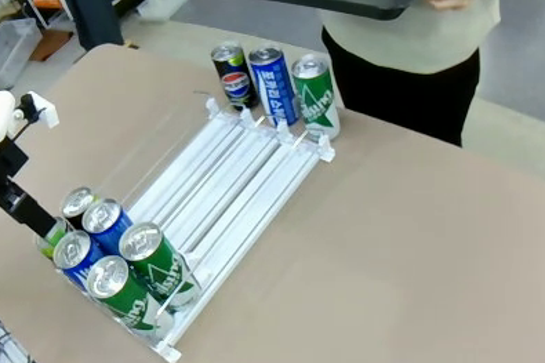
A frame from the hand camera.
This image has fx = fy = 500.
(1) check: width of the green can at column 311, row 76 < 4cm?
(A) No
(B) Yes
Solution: A
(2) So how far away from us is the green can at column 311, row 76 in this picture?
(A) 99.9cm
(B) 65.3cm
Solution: B
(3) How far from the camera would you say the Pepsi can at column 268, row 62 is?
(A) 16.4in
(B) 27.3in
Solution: B
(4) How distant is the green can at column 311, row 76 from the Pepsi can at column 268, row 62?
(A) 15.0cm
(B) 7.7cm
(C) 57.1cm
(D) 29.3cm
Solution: B
